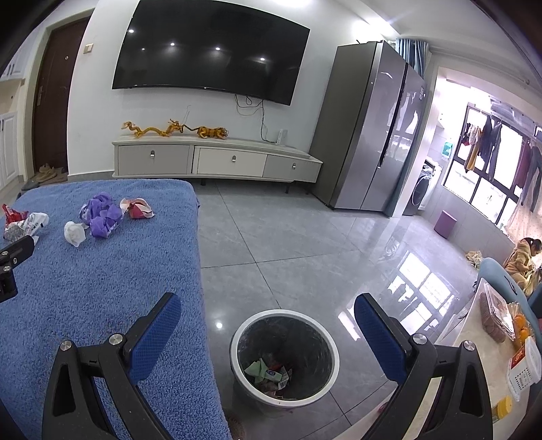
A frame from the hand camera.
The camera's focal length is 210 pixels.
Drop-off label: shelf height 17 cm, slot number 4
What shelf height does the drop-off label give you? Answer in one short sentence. The label gives a shelf height of 17 cm.
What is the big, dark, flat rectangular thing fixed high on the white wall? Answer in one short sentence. It is a television.
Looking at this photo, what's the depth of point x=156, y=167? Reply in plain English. Point x=156, y=167 sits about 52.0 inches away.
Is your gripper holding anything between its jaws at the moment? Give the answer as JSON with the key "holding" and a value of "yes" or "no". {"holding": "no"}
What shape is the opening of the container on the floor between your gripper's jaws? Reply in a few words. Round, like a circle
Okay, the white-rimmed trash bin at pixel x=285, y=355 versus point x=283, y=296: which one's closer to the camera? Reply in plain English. the white-rimmed trash bin at pixel x=285, y=355
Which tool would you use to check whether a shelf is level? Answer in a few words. A spirit level
